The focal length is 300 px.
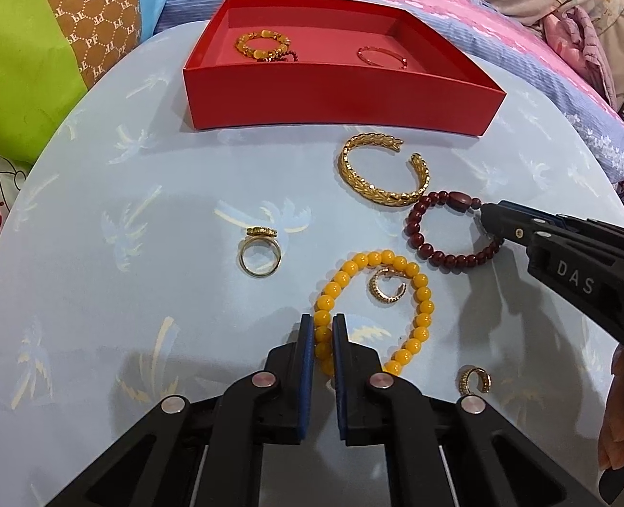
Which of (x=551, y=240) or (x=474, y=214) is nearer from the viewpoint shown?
(x=551, y=240)

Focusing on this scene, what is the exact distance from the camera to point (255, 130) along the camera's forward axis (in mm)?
189

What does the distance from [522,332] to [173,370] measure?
0.610 ft

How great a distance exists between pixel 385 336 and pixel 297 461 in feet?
0.230

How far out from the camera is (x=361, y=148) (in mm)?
190

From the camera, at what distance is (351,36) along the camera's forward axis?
304 millimetres

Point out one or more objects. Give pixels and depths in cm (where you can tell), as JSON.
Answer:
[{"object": "yellow bead bracelet", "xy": [421, 303]}, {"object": "small open gold ring", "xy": [386, 285]}, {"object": "red box", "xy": [336, 101], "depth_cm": 18.0}, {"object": "gold cuff bangle", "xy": [382, 171]}]

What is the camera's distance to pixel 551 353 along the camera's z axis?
0.433ft

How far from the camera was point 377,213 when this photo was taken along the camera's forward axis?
0.165m

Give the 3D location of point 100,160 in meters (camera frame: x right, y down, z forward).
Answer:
(-0.152, -0.065, 0.165)

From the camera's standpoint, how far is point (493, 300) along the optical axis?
14.6cm

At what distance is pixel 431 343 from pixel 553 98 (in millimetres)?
624

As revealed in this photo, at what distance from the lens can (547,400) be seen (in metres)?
0.117

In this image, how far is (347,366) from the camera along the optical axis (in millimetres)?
84

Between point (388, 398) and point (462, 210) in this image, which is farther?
point (462, 210)

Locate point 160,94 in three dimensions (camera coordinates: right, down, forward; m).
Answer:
(-0.133, -0.136, 0.206)

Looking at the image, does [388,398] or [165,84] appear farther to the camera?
[165,84]

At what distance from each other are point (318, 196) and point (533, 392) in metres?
0.172
